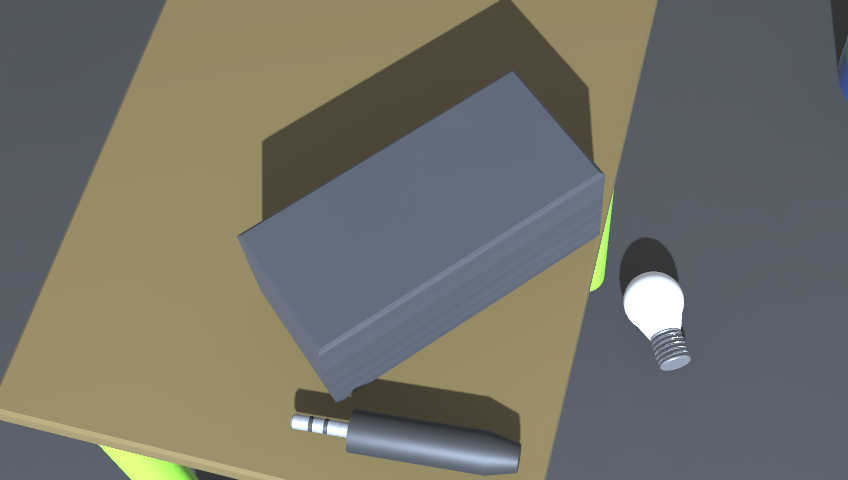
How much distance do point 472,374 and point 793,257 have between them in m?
0.237

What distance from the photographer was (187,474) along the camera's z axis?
404 mm

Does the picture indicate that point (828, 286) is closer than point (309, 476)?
No

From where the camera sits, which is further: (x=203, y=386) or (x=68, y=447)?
(x=68, y=447)

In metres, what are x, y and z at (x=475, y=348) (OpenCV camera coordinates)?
(0.012, 0.026, 0.312)

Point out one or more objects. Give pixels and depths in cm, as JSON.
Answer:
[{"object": "plug", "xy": [420, 442], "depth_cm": 29.2}, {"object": "block", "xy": [425, 233], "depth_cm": 29.1}]

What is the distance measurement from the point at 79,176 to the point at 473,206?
0.972 feet

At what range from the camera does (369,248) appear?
0.290m

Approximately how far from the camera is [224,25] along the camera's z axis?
36.0 cm

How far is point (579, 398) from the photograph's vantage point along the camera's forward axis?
19.15 inches

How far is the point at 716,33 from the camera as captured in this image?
555mm

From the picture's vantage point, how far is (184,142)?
0.344 m

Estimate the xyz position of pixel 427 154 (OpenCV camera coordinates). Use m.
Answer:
(0.001, -0.019, 0.300)

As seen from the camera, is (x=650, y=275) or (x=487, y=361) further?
(x=650, y=275)

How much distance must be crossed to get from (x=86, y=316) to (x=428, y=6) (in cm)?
12.2

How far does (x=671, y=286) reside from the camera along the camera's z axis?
0.482 m

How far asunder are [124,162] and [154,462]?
90 millimetres

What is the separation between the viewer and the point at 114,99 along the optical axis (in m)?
0.562
